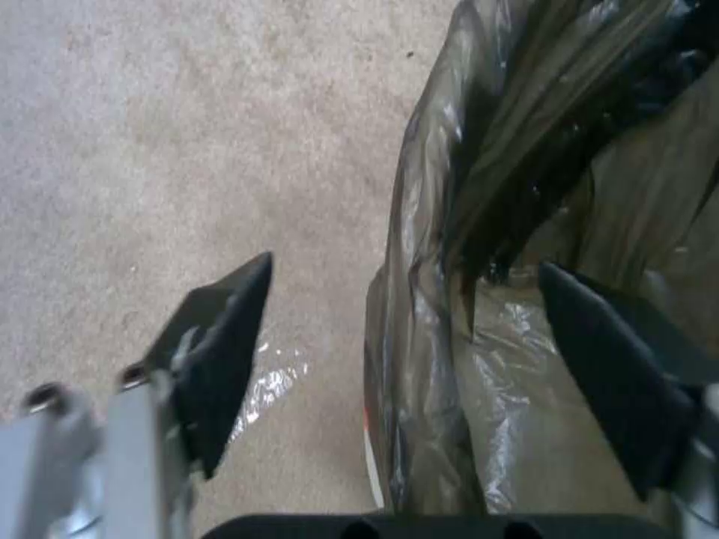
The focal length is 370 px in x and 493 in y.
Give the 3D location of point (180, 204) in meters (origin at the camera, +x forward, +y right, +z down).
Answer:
(0.358, -0.174, -0.053)

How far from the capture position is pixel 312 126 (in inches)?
15.76

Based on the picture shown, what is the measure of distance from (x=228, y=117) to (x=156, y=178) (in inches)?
3.41

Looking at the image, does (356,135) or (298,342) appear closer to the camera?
(298,342)

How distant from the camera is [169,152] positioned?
36.9cm

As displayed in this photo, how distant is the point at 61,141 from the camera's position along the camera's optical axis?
0.36 meters

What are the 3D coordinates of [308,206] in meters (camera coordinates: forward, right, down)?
(0.376, -0.052, -0.054)

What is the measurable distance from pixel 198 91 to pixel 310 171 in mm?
137

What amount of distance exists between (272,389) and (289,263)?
91 mm

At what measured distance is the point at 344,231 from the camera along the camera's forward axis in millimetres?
374

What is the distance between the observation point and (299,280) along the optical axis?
0.35 metres

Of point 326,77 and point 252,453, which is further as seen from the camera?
point 326,77

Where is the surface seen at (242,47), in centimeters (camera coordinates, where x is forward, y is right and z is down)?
(40.9, -13.1, -19.3)

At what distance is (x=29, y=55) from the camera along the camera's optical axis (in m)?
0.37

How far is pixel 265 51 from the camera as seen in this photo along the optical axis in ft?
1.35

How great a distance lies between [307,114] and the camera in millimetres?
403

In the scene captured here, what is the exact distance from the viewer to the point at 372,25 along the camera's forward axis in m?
0.44

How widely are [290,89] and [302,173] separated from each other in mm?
79

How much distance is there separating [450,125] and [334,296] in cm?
23.4

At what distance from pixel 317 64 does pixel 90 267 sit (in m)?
0.28

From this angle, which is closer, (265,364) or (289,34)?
(265,364)
